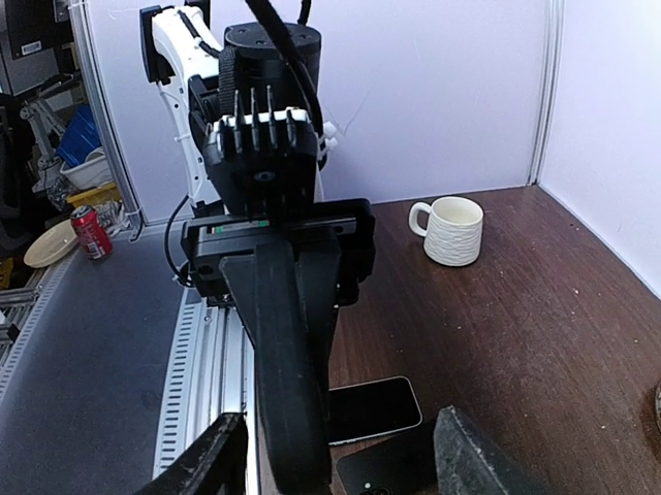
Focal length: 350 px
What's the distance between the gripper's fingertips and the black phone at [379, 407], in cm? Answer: 32
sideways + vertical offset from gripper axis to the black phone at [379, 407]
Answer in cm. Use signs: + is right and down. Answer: [5, 24]
